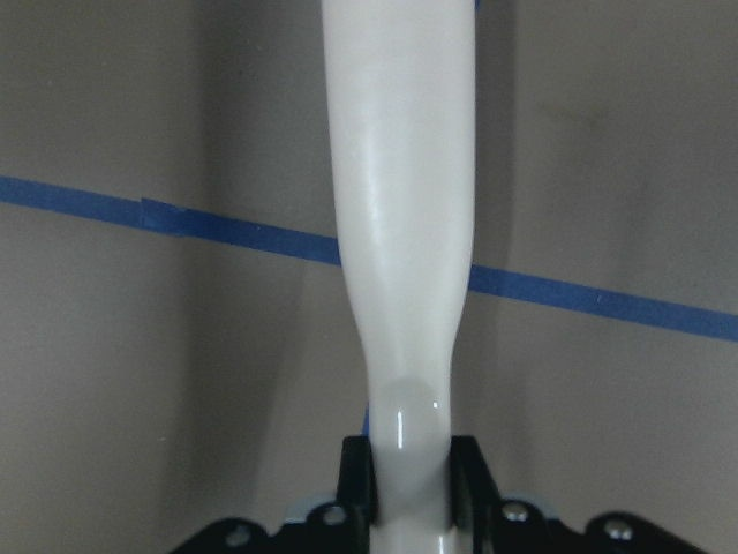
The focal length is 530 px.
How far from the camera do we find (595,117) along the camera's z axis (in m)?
0.18

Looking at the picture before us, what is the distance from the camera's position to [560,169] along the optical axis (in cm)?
18.9

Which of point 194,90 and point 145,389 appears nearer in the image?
point 194,90

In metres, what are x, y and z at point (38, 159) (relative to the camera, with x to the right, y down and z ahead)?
(-0.125, -0.042, 0.197)

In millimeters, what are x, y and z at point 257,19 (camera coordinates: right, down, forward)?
(-41, -88, 184)

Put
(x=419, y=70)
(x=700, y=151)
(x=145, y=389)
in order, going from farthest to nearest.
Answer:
1. (x=145, y=389)
2. (x=700, y=151)
3. (x=419, y=70)

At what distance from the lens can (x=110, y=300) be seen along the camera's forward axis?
20.5 cm

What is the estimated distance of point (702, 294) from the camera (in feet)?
0.64

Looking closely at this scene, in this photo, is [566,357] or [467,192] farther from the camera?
[566,357]

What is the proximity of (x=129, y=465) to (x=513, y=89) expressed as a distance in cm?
20.7

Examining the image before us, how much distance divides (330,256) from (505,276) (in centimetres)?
6.5

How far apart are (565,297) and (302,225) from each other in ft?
0.33

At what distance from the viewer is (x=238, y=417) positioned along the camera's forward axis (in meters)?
0.21

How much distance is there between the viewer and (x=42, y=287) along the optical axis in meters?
0.20

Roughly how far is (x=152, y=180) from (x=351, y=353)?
98 mm

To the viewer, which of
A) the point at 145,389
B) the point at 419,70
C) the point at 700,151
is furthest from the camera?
the point at 145,389

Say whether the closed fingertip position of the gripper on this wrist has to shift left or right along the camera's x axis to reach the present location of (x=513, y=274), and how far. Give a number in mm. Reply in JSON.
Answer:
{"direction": "right", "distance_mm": 40}

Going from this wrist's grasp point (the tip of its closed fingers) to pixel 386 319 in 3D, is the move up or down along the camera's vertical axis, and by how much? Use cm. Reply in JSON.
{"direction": "up", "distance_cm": 4.8}

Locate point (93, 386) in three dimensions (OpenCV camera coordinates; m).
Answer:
(-0.112, 0.045, 0.211)

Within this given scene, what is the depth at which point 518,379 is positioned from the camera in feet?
0.67

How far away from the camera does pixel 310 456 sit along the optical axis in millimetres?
212

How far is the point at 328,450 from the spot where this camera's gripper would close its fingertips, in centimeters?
6.1

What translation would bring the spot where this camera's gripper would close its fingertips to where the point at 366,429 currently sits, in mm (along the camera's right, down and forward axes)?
(-15, 1, 49)

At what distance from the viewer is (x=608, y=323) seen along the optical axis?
0.20 metres

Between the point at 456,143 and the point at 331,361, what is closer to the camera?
the point at 456,143

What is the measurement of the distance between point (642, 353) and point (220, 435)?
16.6 centimetres

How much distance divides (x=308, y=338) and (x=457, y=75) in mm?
113
